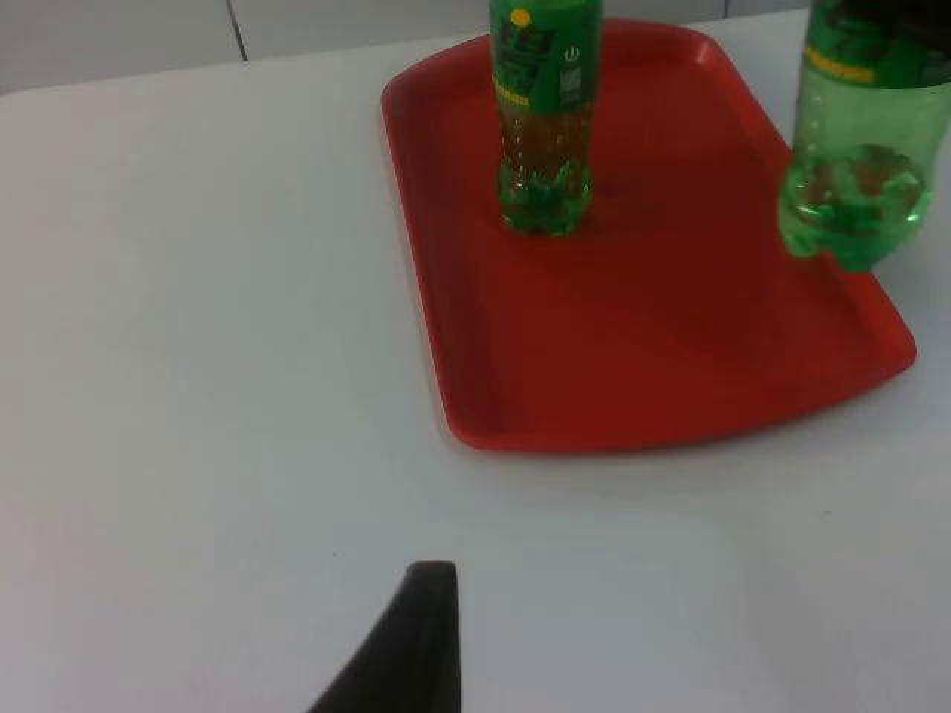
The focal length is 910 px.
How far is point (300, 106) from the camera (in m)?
0.682
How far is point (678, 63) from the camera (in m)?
0.687
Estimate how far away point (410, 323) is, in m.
0.535
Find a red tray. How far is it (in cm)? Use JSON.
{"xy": [664, 326], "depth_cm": 52.3}
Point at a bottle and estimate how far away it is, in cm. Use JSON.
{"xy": [546, 40], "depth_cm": 46.5}
